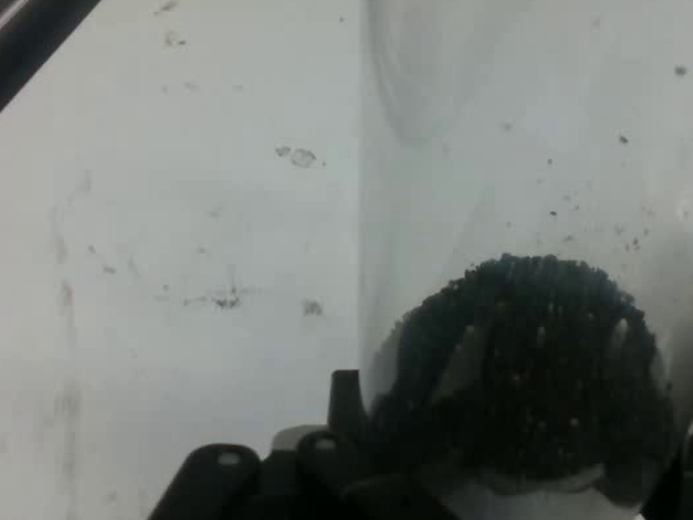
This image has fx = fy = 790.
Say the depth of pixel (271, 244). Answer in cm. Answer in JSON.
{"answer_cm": 34.6}
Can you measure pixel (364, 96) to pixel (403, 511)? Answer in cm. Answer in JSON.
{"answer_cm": 33.8}
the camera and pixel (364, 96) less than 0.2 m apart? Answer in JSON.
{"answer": false}
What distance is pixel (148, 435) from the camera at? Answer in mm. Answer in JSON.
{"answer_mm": 283}
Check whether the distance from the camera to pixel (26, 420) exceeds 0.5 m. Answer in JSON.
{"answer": false}
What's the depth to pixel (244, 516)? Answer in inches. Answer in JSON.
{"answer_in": 4.8}
